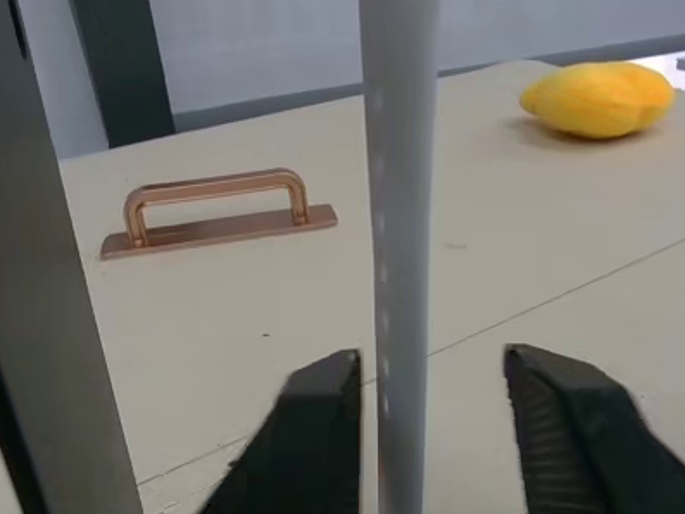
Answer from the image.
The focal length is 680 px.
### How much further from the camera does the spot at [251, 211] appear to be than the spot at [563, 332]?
0.138 m

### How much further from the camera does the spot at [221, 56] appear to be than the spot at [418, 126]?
0.708 m

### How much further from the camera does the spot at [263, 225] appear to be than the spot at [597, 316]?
0.111 m

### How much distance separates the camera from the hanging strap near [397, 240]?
0.087 m

